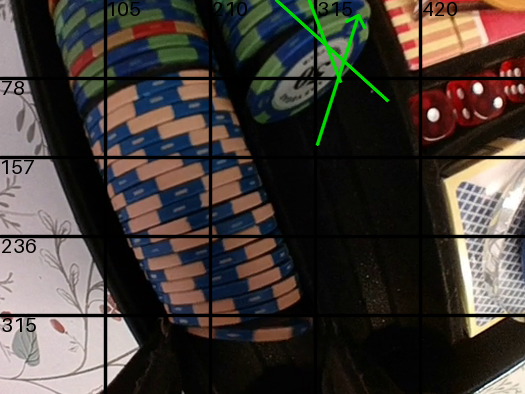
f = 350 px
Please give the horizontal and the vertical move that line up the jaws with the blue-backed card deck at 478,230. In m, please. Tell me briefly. Move 0.073 meters to the right and 0.027 meters up.
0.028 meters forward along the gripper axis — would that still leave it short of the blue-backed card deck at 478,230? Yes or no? No
